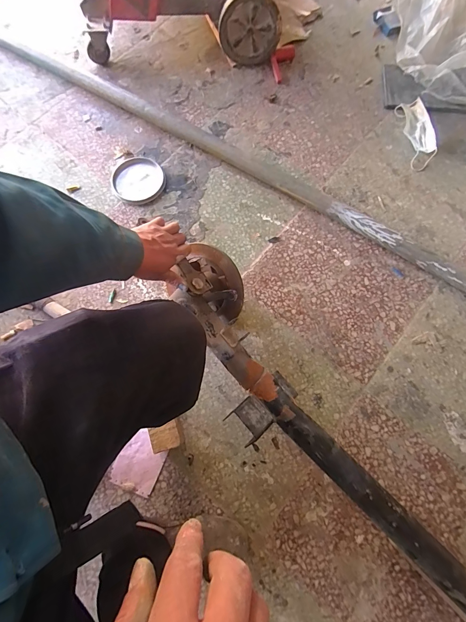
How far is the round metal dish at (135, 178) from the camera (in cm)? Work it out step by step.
Edges: (110, 181), (166, 181)
Physical size: about 15.6 cm
Size in pixels = 166 - 110 = 56 px
Focal length: about 300 px
Distance = focal length * physical size / size in pixels = 300 * 15.6 / 56 = 83.6 cm
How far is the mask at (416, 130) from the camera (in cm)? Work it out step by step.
Edges: (402, 103), (422, 171)
Physical size: about 21.0 cm
Size in pixels = sqrt((422 - 402)^2 + (171 - 103)^2) = 71 px
Distance = focal length * physical size / size in pixels = 300 * 21.0 / 71 = 88.7 cm
